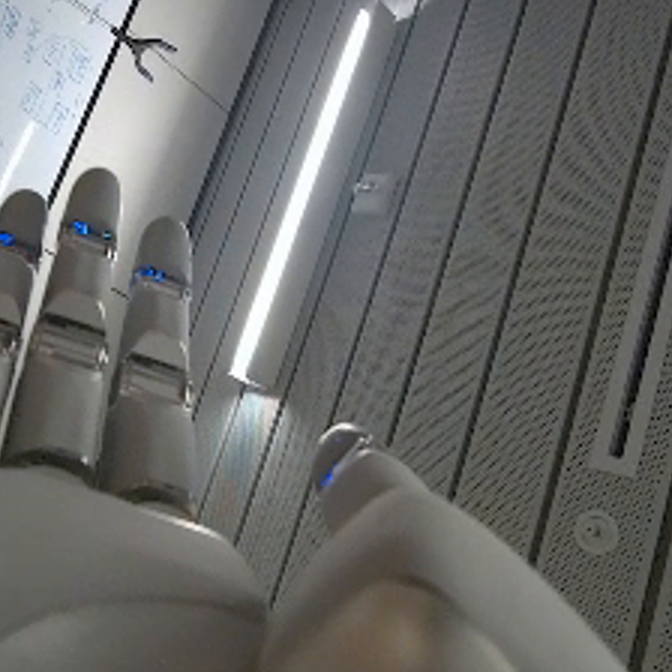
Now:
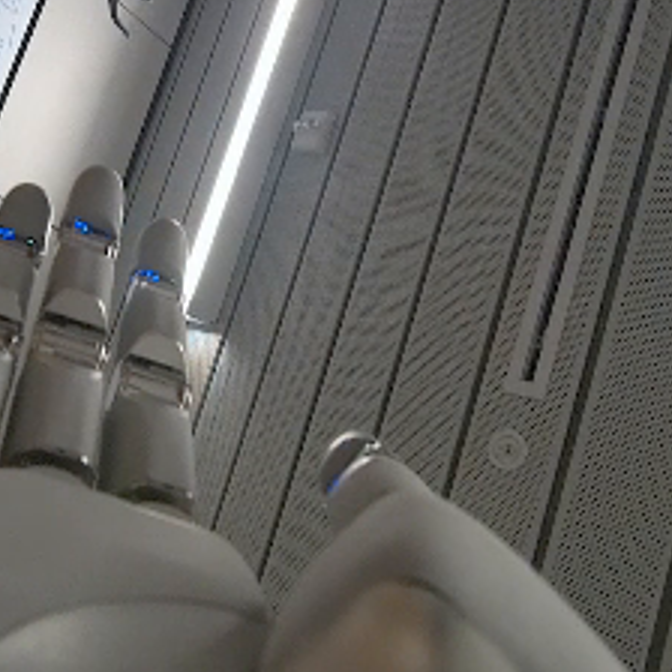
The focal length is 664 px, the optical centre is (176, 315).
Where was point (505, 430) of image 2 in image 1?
[593, 510]
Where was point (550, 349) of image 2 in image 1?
[642, 416]
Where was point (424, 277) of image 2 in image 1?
[497, 342]
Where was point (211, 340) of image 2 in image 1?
[268, 406]
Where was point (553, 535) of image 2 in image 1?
[655, 629]
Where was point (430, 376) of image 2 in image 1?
[506, 447]
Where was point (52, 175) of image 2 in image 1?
hidden
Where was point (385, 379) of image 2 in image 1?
[457, 449]
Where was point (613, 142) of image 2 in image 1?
out of view
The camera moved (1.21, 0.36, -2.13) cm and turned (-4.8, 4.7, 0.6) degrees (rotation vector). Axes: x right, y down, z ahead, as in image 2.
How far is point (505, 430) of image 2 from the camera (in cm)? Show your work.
In image 1: (593, 510)
Lens distortion: small, but non-square pixels can throw off triangulation
Depth by eye ≈ 134.9 cm
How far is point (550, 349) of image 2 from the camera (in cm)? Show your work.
In image 1: (642, 416)
Lens distortion: small, but non-square pixels can throw off triangulation
Depth by eye ≈ 133.9 cm
